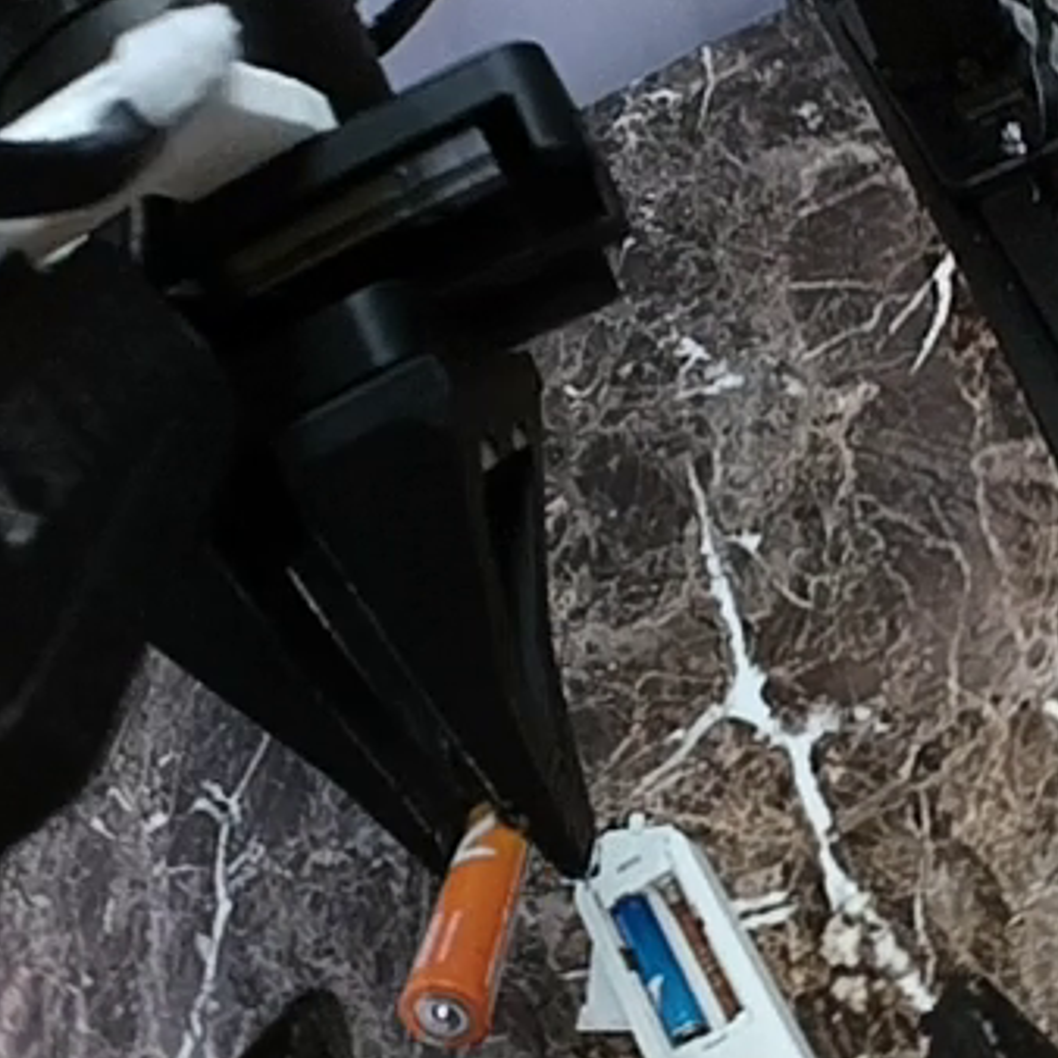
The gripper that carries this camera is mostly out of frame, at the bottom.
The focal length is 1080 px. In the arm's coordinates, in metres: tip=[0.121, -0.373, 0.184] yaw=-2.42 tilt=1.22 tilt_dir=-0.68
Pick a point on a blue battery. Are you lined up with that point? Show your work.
Blue battery: at (683, 1022)
Going straight down, the gripper lands at: (644, 1039)
Gap right in the image ≈ -0.062 m (as if seen from straight overhead; perspective puts the point's pixel right of the landing spot)
Gap up in the image ≈ 0.045 m
Image right, in the arm's axes = (cos(yaw), sin(yaw)) = (cos(-2.42), sin(-2.42)) = (-0.751, -0.661)
Image up, in the arm's axes = (-sin(yaw), cos(yaw)) = (0.661, -0.751)
Move = gap right × image right + gap up × image up = -0.062 × (-0.751, -0.661) + 0.045 × (0.661, -0.751) = (0.076, 0.007) m
Target = tip + move = (0.121, -0.373) + (0.076, 0.007) = (0.197, -0.366) m
Length of the move = √(0.076² + 0.007²) = 0.076 m
Lined up (within 0.02 m)? 0.076 ≥ 0.02, so no
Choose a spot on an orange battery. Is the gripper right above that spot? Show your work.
Orange battery: at (461, 965)
Going straight down, the gripper lands at: (644, 1039)
Gap right in the image ≈ -0.026 m
Gap up in the image ≈ 0.013 m
Image right, in the arm's axes = (cos(yaw), sin(yaw)) = (cos(-2.42), sin(-2.42)) = (-0.751, -0.661)
Image up, in the arm's axes = (-sin(yaw), cos(yaw)) = (0.661, -0.751)
Move = gap right × image right + gap up × image up = -0.026 × (-0.751, -0.661) + 0.013 × (0.661, -0.751) = (0.028, 0.007) m
Target = tip + move = (0.121, -0.373) + (0.028, 0.007) = (0.149, -0.366) m
Length of the move = √(0.028² + 0.007²) = 0.029 m
Lined up (within 0.02 m)? 0.029 ≥ 0.02, so no
